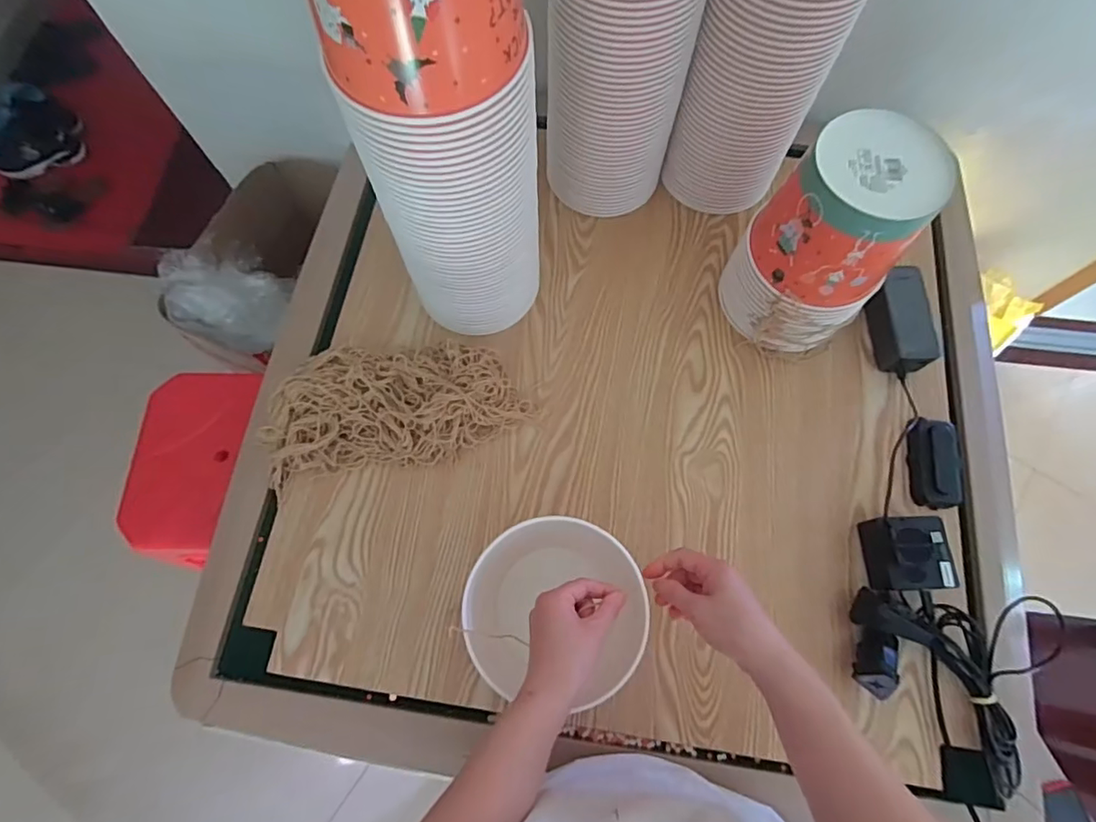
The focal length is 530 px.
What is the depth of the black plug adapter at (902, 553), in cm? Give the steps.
Edges: (861, 553), (951, 553)
Physical size ≈ 10.0 cm
Size in the image = 951 − 861 = 90 px
Depth = focal length × physical size / size in the image = 530 × 10.0 / 90 = 58.9 cm
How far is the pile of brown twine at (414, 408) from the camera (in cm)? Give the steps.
Edges: (266, 439), (520, 392)
Physical size ≈ 31.5 cm
Size in the image = √((520 − 266)² + (439 − 392)²) = 258 px
Depth = focal length × physical size / size in the image = 530 × 31.5 / 258 = 64.7 cm
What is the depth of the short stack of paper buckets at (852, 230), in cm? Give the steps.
Edges: (919, 123), (747, 339)
Physical size ≈ 31.7 cm
Size in the image = √((919 − 747)² + (339 − 123)²) = 276 px
Depth = focal length × physical size / size in the image = 530 × 31.7 / 276 = 60.9 cm
